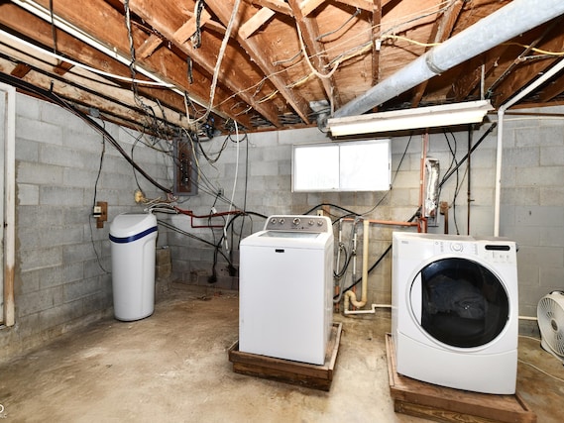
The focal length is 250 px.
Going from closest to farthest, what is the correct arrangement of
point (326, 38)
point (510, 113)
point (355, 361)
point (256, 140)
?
point (326, 38), point (355, 361), point (510, 113), point (256, 140)

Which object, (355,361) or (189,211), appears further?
(189,211)

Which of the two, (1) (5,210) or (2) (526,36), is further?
(1) (5,210)

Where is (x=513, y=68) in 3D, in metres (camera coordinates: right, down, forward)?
(1.82, -1.12, 1.85)

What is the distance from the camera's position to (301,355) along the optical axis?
165 cm

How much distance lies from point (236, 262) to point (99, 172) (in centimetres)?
184

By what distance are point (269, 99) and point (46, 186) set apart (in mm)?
2192

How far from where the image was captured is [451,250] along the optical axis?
1.44 meters

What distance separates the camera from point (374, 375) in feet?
5.74

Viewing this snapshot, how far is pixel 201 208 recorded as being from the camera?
3532 millimetres

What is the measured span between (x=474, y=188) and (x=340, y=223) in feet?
4.57

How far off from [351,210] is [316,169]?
0.64 m

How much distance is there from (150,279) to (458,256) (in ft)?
9.16

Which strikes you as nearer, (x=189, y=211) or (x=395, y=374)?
(x=395, y=374)

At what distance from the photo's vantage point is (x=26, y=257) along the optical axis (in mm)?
2160

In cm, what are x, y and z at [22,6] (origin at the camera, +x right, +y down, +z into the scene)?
(-132, -105, 133)

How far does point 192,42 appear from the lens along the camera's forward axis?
1.60m

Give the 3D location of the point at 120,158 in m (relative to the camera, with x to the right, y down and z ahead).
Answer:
(-1.87, -0.61, 2.98)

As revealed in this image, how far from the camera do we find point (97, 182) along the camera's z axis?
2.72m

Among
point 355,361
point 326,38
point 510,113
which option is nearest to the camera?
point 326,38

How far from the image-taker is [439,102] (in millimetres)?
2462

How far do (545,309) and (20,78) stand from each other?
464 cm

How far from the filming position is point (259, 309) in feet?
5.67
